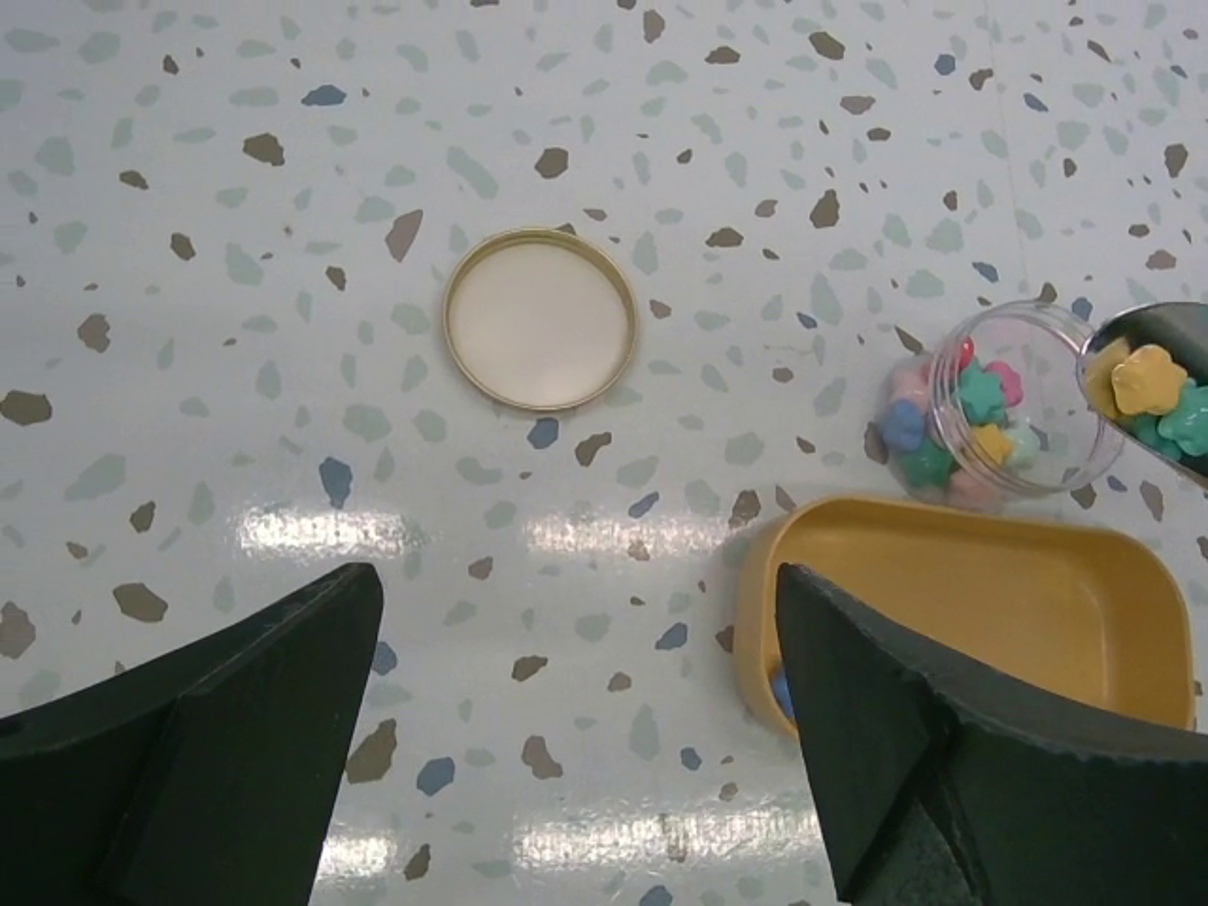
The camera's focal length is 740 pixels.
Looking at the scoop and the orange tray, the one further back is the orange tray.
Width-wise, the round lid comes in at 8.6 cm.
